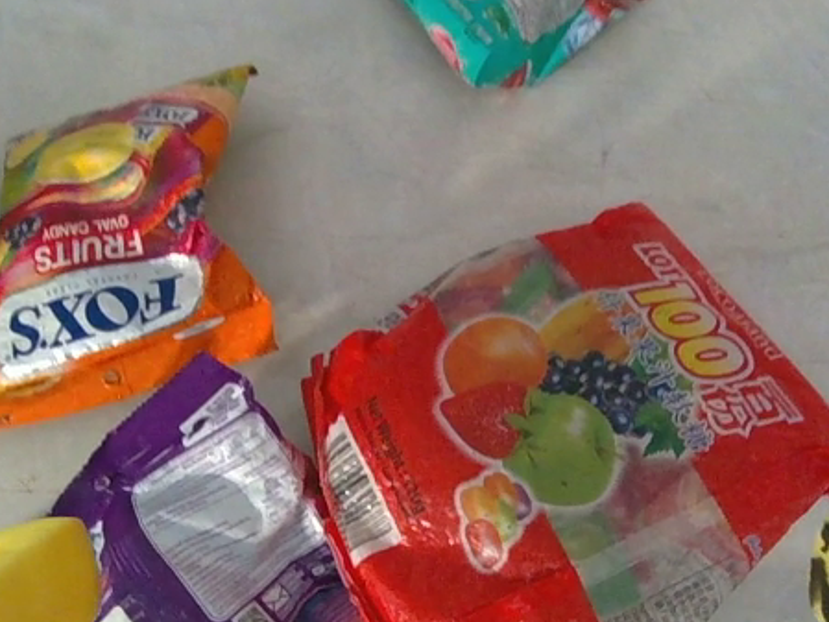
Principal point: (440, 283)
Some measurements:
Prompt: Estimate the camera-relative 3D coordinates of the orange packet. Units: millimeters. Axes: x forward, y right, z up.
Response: (297, -134, 1)

